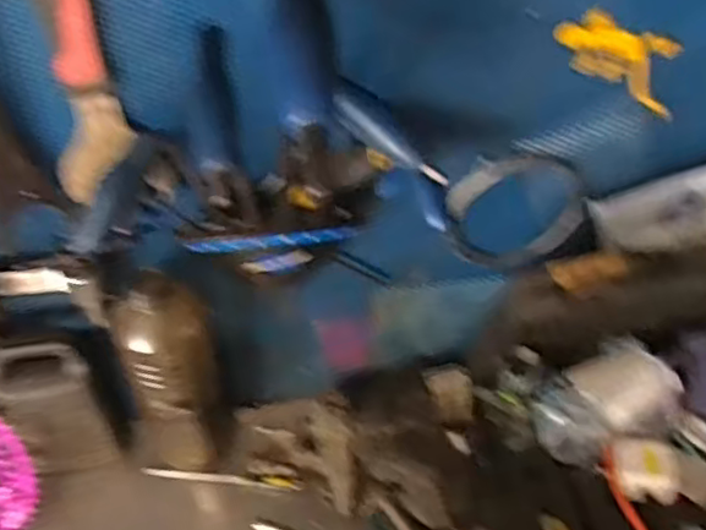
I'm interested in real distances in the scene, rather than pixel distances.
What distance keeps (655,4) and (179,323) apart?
41.7 centimetres

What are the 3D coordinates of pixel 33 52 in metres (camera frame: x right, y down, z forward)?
(-0.206, -0.135, 0.506)

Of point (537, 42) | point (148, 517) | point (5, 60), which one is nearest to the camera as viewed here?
point (5, 60)

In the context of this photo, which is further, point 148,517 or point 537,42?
point 148,517

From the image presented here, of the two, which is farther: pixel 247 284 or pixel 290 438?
pixel 290 438

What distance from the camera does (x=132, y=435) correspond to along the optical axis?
781 mm

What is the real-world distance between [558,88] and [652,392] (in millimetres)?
282

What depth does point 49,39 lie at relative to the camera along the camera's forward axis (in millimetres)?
503

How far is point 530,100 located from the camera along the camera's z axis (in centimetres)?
60.8

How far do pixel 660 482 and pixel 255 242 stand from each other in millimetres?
403

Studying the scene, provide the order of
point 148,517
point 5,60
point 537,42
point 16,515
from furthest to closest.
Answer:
point 148,517 > point 16,515 > point 537,42 > point 5,60

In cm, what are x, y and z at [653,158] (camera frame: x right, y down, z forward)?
(24.4, -8.3, 67.0)

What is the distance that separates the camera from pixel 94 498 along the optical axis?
75.1cm

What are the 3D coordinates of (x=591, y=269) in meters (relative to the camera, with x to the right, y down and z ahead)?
(0.168, 0.006, 0.568)

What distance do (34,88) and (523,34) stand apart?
0.332 metres

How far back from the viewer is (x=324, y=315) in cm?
74.0

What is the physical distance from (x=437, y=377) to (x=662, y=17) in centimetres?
37.8

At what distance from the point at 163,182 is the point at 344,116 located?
18.5cm

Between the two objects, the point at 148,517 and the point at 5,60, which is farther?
the point at 148,517

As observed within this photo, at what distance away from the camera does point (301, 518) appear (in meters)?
0.726

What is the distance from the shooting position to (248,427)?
2.702 ft

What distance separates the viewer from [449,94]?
593 mm

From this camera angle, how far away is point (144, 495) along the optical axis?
76.4cm
